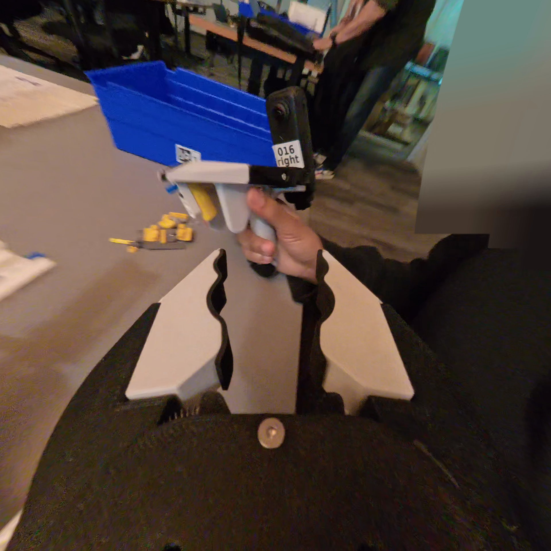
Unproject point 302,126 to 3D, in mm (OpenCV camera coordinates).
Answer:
(29, -162, 253)

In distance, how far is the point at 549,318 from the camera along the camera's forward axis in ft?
0.573

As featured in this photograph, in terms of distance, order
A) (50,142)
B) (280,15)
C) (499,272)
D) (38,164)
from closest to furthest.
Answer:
(499,272)
(38,164)
(50,142)
(280,15)

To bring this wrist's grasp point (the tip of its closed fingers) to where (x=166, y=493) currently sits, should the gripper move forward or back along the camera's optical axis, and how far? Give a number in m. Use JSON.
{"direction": "back", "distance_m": 0.111}

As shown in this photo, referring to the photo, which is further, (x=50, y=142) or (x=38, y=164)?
(x=50, y=142)

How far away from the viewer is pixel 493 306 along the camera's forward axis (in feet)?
0.686

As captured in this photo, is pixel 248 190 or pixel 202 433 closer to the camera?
pixel 202 433

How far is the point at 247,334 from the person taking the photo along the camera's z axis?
24.8cm

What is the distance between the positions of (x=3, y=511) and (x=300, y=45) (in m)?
1.722

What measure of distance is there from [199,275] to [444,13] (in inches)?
240.11

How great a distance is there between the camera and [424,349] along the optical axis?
0.077 meters

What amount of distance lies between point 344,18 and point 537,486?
2074 mm

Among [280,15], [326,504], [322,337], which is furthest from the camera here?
[280,15]

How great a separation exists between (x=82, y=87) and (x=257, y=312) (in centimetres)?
67.7

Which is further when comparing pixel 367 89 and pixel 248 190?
pixel 367 89

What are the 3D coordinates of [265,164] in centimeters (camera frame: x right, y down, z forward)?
(-1.5, -17.9, 37.1)

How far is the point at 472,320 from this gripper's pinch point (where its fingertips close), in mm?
207

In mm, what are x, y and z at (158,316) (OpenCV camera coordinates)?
(-43, 15, 85)

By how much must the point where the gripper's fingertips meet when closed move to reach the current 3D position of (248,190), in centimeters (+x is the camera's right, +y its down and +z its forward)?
(-2.5, -6.5, 6.2)

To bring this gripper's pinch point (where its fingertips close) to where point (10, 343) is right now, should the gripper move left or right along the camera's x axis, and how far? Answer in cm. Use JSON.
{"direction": "left", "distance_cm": 21.5}

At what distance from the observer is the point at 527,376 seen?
168 millimetres

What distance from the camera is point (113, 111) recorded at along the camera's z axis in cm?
35.4

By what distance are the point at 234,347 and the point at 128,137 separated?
0.393 m

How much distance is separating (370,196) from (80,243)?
7.917ft

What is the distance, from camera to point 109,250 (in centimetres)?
26.8

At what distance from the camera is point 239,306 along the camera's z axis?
267mm

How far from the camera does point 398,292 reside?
30.1 centimetres
